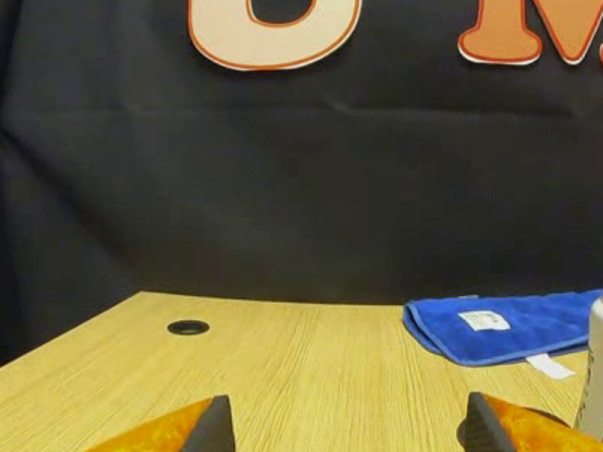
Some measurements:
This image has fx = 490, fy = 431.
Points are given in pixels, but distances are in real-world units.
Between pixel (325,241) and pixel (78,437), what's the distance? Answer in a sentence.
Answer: It's about 48.7 cm.
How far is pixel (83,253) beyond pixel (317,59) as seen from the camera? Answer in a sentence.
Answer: The gap is 15.0 cm.
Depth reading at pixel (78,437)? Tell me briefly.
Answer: About 32.6 cm from the camera.
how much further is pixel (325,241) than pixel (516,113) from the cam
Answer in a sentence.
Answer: Pixel (325,241) sits 10.2 cm further back.
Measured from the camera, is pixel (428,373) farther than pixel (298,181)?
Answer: No.
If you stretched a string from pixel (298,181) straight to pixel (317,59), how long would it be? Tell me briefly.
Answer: Approximately 21.1 cm.
